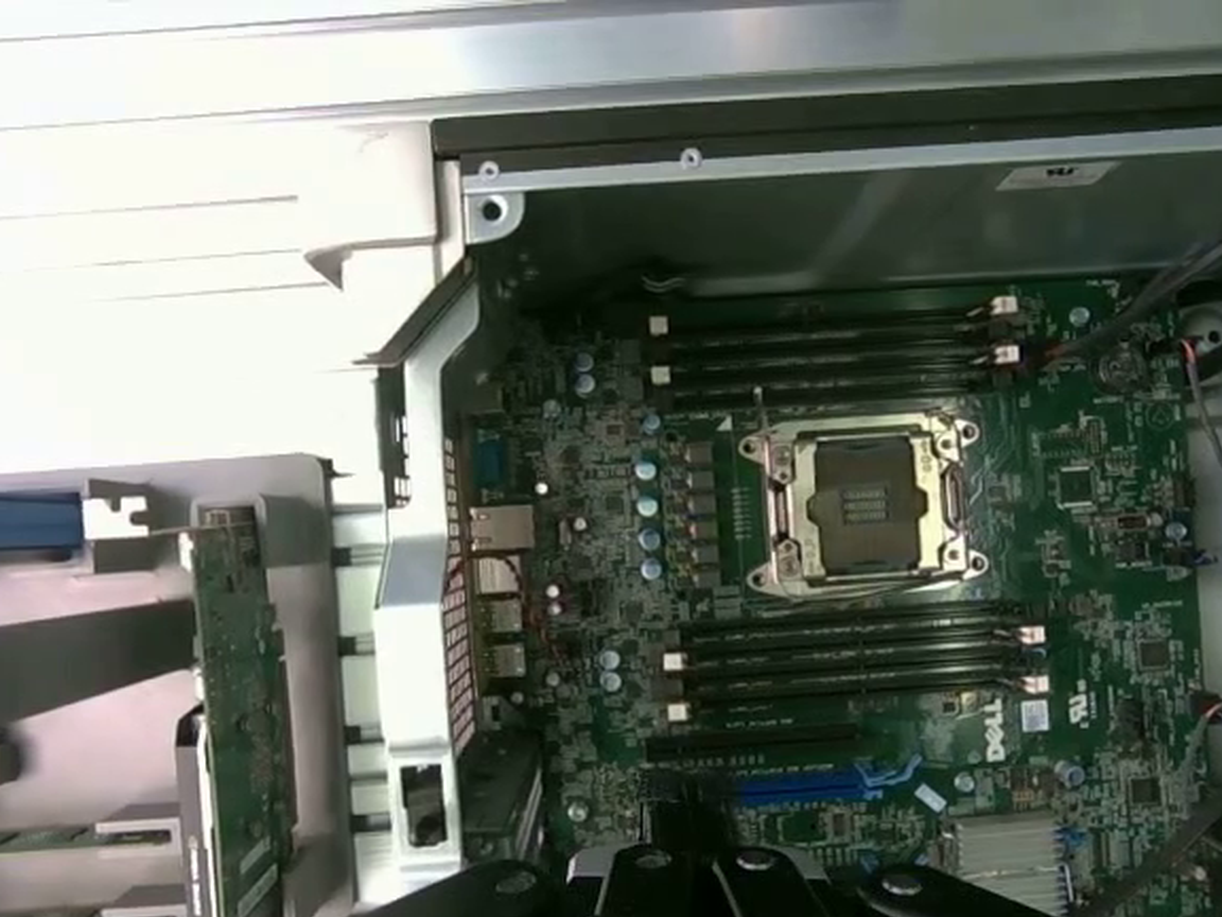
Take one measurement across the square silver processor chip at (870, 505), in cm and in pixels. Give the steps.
Actual size ≈ 8.3 cm
Opposite edges: (767, 514), (962, 498)
Apparent size = √((962 - 767)² + (514 - 498)²) = 196 px
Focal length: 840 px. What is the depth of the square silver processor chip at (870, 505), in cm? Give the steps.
Depth = focal length × actual size / apparent size = 840 × 8.3 / 196 = 35.6 cm
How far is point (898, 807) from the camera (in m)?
0.354
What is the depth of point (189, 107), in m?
0.372
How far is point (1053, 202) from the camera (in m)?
0.270
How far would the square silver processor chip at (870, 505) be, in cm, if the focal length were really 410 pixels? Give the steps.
Depth = focal length × actual size / apparent size = 410 × 8.3 / 196 = 17.4 cm
